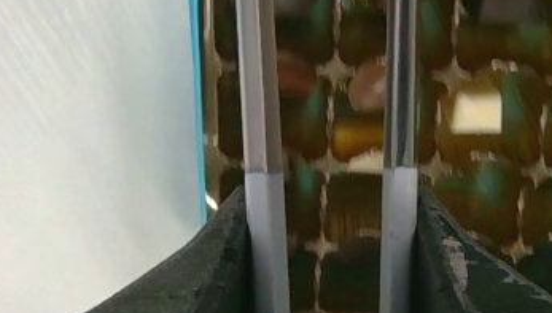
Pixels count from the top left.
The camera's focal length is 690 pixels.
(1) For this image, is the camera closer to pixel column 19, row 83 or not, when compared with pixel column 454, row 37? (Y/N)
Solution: N
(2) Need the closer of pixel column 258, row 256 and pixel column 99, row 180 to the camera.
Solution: I'd say pixel column 258, row 256.
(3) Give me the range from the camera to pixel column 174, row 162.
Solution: Approximately 334 millimeters.
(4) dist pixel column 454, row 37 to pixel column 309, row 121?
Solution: My estimate is 67 millimeters.
